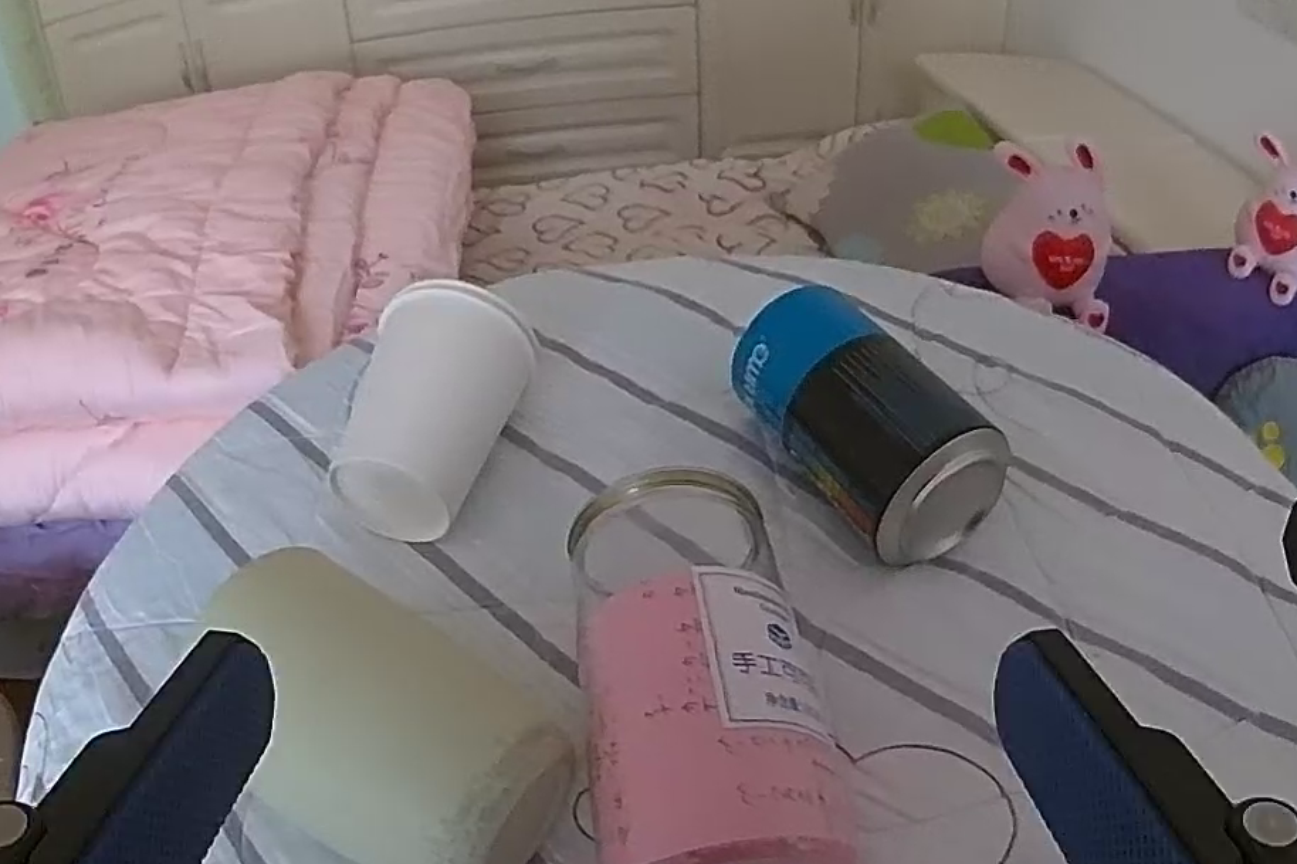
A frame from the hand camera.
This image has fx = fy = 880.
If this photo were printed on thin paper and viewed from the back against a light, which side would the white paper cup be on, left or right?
right
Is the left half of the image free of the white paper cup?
no
